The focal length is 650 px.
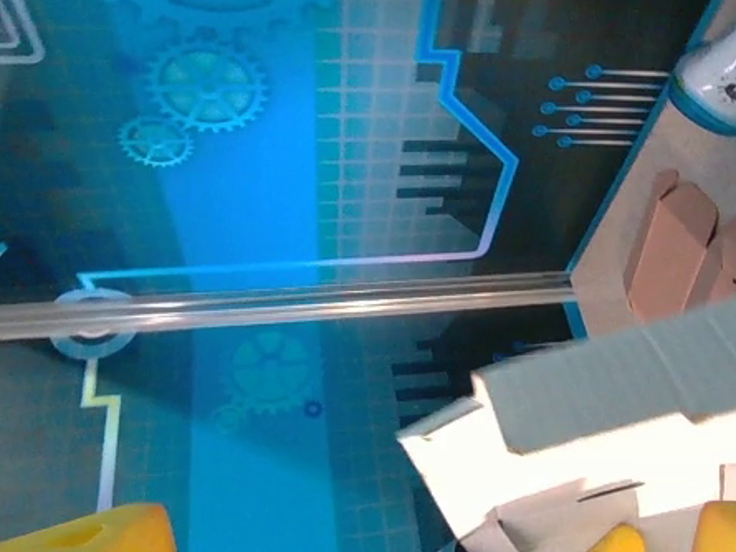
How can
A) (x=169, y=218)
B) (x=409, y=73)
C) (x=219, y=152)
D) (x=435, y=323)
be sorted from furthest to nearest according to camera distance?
(x=435, y=323), (x=169, y=218), (x=219, y=152), (x=409, y=73)

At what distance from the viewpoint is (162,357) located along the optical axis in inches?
38.89

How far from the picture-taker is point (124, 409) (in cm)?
93.9

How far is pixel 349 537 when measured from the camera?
0.86m

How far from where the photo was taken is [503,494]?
343mm

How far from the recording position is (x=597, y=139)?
2.687 ft

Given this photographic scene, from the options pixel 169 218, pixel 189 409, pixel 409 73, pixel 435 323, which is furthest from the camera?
pixel 435 323

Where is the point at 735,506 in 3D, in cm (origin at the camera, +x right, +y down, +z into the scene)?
(4.9, 3.1, 8.1)

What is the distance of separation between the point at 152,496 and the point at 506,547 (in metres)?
0.65

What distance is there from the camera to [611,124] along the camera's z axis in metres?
0.80

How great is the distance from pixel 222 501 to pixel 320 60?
579 mm

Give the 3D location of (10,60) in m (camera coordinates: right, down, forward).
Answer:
(-0.345, -0.209, 0.660)

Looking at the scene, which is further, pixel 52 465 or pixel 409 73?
pixel 52 465

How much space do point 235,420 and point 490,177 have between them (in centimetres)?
49.6

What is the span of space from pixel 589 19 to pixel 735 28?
190mm

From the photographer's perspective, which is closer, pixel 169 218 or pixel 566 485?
pixel 566 485

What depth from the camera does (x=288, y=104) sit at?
0.74 meters

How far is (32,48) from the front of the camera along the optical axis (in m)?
0.65

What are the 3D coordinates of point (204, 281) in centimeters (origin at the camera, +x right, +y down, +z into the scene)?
(-24.4, 0.9, 99.4)

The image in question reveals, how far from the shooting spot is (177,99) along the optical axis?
28.26 inches

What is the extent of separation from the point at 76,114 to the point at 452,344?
1.999 ft

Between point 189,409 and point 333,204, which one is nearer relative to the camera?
point 333,204

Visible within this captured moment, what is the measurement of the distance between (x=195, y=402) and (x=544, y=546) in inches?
26.92
